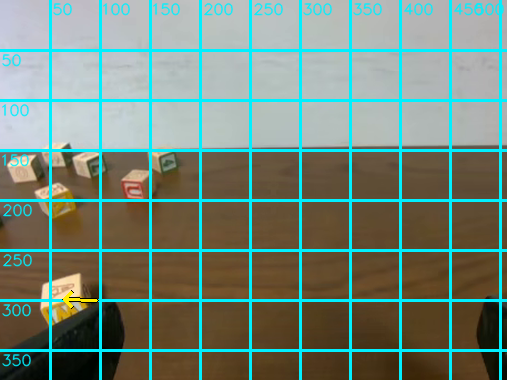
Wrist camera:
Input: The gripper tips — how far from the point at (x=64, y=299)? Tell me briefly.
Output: Estimated at 0.269 m.
